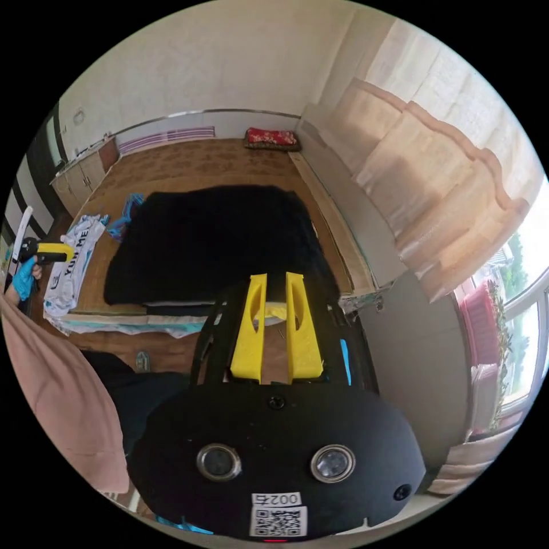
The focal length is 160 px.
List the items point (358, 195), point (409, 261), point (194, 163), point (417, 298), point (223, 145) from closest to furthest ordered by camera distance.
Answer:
point (409, 261)
point (417, 298)
point (358, 195)
point (194, 163)
point (223, 145)

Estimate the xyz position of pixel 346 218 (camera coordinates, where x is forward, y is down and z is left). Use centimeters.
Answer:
(97.2, -39.2, -46.8)

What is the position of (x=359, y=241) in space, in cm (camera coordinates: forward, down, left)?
(88.9, -22.3, -51.2)

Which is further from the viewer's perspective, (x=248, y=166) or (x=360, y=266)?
(x=248, y=166)

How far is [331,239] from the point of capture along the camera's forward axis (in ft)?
3.010

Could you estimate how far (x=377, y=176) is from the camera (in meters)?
0.618

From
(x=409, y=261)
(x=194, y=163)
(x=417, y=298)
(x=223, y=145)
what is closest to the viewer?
(x=409, y=261)

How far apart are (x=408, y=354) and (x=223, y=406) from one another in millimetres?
1182

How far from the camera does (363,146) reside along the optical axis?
641 mm

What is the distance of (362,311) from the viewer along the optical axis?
1121mm

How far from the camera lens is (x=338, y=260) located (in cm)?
86.0

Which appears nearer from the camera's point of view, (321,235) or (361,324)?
(321,235)

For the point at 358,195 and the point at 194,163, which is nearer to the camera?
the point at 358,195

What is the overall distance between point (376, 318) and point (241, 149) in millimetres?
1880

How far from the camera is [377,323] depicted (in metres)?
0.985

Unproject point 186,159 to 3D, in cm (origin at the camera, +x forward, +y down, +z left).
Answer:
(106.6, -105.2, 79.8)

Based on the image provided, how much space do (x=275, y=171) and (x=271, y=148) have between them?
1.447 ft

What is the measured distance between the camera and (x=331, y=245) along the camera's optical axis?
0.897 metres

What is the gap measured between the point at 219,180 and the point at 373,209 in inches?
39.78

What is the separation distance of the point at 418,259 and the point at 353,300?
0.407 metres

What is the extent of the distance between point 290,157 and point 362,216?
0.996 m

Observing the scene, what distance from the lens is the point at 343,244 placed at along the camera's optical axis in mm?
904

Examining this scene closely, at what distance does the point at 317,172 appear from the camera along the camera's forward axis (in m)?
1.174
